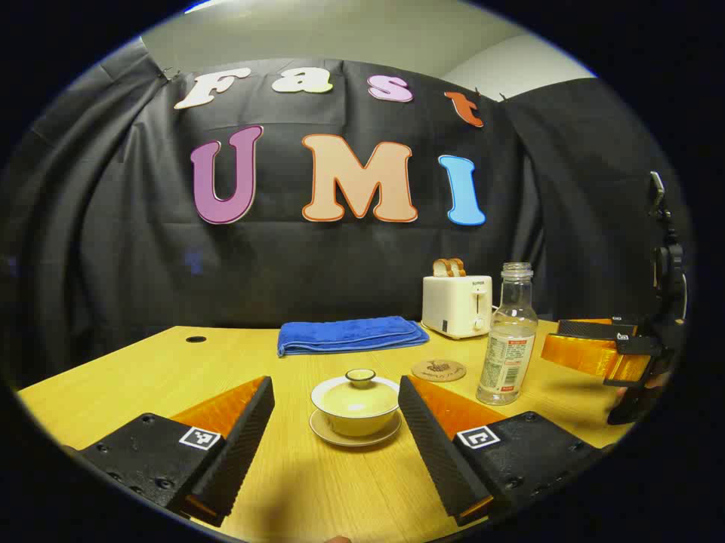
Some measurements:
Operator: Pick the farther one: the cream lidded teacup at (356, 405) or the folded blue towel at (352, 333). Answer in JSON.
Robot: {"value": "folded blue towel"}
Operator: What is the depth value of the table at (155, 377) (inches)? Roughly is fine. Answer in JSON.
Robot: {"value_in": 9}
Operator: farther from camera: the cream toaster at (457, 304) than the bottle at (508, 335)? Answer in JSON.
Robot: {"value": true}
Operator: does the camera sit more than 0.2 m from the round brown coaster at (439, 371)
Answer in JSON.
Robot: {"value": true}
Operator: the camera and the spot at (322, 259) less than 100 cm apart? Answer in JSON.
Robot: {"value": true}
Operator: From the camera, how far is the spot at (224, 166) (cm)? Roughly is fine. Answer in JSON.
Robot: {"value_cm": 56}
